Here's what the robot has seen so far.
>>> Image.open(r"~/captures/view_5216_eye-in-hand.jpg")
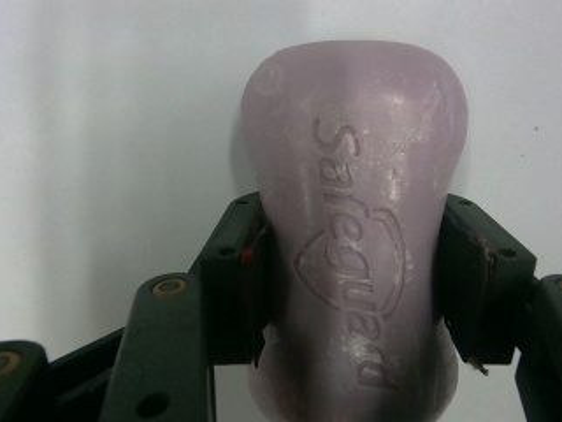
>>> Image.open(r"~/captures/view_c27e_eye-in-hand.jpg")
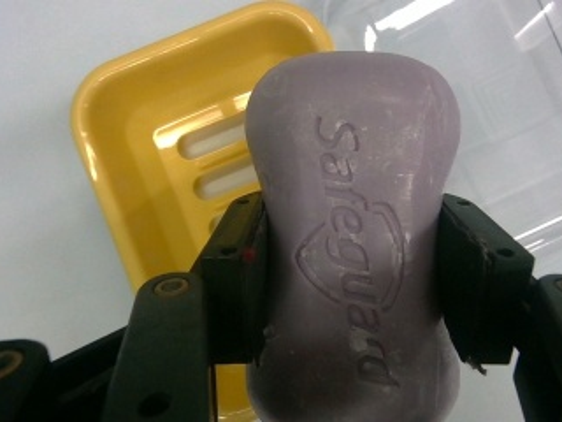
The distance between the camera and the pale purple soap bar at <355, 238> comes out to 6.8 centimetres.
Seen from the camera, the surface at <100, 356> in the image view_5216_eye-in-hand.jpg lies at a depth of 6.8 centimetres.
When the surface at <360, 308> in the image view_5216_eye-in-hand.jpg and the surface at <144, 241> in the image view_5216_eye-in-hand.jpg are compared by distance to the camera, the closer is the surface at <360, 308> in the image view_5216_eye-in-hand.jpg.
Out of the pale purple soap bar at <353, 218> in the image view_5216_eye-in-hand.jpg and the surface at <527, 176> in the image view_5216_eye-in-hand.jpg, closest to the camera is the pale purple soap bar at <353, 218> in the image view_5216_eye-in-hand.jpg.
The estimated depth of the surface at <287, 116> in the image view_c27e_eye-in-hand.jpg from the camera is 6.9 centimetres.
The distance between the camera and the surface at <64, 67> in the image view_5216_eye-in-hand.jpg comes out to 11.2 centimetres.
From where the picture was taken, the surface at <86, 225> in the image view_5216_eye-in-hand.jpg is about 11.7 centimetres away.
